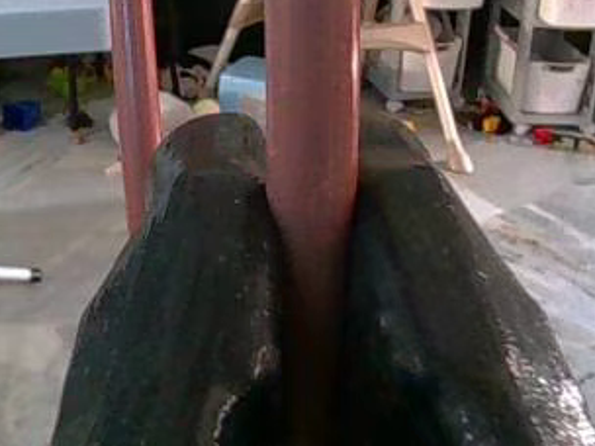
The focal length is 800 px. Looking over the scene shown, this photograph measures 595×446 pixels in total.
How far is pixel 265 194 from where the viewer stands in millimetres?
72

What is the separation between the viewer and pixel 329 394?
0.07 m

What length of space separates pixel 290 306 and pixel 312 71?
0.067ft

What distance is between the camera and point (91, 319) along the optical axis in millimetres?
68

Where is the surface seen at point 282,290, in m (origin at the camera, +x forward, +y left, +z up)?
(0.069, 0.001, -0.006)

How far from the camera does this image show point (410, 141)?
88 millimetres

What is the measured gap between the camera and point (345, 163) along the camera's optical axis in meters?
0.07

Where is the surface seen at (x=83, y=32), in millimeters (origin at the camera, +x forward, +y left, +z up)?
(705, 197, 175)

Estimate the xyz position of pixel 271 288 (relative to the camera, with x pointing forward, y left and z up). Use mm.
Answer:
(65, 2, -5)

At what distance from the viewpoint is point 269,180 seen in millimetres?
71

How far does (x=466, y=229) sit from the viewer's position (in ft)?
0.24

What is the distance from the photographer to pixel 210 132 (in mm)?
84

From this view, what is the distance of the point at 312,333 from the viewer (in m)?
0.07
